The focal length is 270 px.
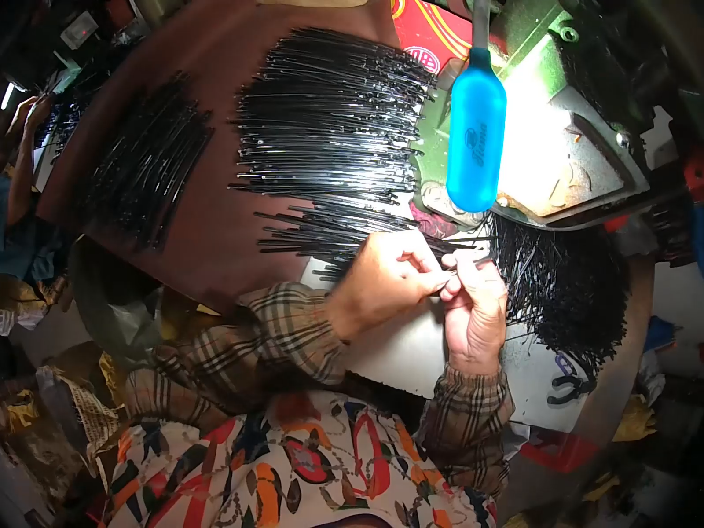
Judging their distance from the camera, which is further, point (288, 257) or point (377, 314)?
point (288, 257)

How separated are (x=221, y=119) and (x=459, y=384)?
46.3cm

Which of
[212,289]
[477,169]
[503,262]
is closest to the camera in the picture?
[477,169]

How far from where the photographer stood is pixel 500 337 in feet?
0.787

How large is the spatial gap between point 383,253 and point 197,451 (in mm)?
232

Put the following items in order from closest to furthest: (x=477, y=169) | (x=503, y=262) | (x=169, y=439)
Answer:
(x=477, y=169) → (x=169, y=439) → (x=503, y=262)

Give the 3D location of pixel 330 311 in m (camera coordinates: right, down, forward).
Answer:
(-0.017, 0.038, 0.215)

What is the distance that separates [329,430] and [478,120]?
0.313 meters

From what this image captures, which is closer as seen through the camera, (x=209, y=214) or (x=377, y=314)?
(x=377, y=314)

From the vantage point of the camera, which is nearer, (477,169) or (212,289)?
(477,169)

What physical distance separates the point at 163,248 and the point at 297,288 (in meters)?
0.209

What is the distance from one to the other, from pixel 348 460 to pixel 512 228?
36.0cm

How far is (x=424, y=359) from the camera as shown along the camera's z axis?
31.6cm

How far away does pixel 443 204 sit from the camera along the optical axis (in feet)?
1.001

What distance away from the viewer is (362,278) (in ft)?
0.726

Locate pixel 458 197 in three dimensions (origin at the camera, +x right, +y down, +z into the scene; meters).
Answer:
(0.056, -0.035, 0.131)

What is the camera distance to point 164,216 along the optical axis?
29.1 cm

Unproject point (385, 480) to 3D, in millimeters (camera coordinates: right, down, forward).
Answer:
(36, 208, 197)

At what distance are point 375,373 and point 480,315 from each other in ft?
0.471

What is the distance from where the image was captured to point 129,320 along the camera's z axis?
1.272 ft

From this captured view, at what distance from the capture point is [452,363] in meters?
0.281

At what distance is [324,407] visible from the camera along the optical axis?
32.1 cm

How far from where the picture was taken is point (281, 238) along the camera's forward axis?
30.6 cm
